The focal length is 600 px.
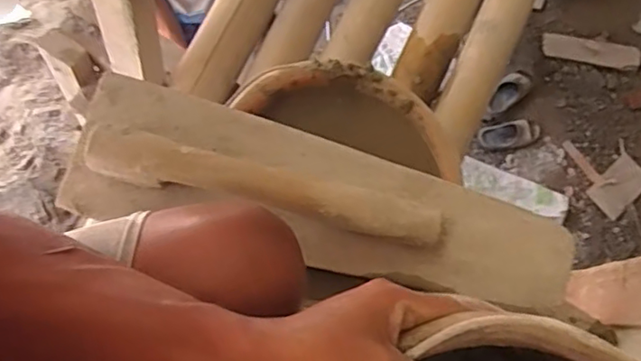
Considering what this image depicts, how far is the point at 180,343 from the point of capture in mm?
311

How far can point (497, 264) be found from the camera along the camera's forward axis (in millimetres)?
546

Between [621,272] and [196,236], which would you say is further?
[621,272]

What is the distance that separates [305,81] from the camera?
1.946 ft

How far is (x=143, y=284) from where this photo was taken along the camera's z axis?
333mm

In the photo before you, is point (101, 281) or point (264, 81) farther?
point (264, 81)

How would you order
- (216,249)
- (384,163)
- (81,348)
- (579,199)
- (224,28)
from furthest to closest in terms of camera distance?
(579,199), (224,28), (384,163), (216,249), (81,348)

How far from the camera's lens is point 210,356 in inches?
12.08

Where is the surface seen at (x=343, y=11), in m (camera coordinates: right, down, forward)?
(0.032, -0.233, 0.816)

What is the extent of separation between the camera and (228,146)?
0.56 metres

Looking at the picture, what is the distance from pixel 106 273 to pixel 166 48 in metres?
0.55

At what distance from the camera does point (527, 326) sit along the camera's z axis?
31.9cm

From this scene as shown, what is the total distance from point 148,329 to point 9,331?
3.14 inches

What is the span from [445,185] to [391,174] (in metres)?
0.06

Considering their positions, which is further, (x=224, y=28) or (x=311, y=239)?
(x=224, y=28)

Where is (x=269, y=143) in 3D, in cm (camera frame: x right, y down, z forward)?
(-4.9, -3.5, 56.9)

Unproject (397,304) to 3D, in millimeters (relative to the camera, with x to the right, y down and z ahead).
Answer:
(42, 68, 326)

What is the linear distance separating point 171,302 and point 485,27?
0.61 metres

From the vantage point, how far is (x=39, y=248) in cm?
34.1

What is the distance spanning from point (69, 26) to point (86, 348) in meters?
0.64

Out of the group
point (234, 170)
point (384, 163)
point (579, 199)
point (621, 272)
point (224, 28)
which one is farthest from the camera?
point (579, 199)

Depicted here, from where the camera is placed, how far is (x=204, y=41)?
2.499 feet
